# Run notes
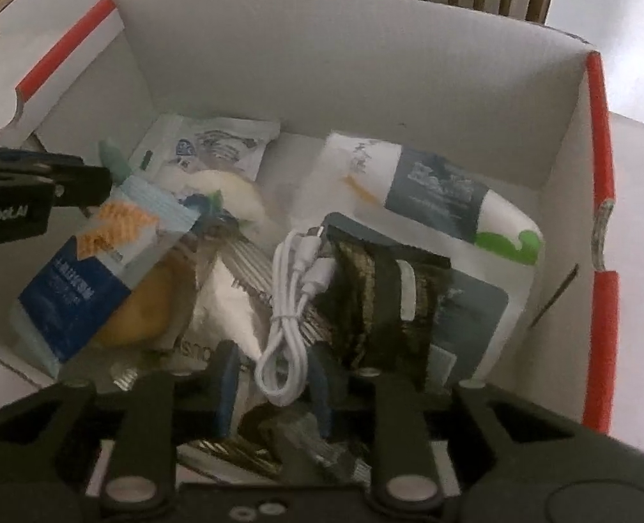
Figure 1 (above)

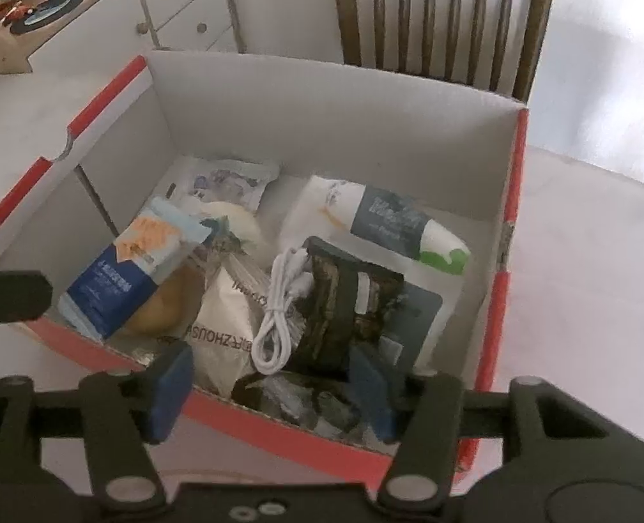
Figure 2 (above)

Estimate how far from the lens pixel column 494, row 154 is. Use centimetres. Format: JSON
{"result_cm": 28.3}
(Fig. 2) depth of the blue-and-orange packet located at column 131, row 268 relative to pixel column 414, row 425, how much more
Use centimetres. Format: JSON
{"result_cm": 18.1}
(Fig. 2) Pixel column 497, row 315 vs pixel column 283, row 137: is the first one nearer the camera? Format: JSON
{"result": true}
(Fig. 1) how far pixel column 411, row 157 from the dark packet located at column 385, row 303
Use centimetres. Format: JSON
{"result_cm": 7.1}
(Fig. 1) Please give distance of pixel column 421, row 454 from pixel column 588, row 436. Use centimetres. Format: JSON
{"result_cm": 2.9}
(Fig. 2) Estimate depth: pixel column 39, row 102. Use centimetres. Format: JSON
{"result_cm": 49.2}
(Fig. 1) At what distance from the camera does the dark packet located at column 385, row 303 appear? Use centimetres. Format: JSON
{"result_cm": 17.1}
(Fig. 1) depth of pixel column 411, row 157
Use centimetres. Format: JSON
{"result_cm": 20.5}
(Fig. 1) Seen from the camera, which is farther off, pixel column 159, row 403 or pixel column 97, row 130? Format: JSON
{"result": "pixel column 97, row 130"}
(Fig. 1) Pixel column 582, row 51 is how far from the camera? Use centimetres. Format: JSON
{"result_cm": 18.2}
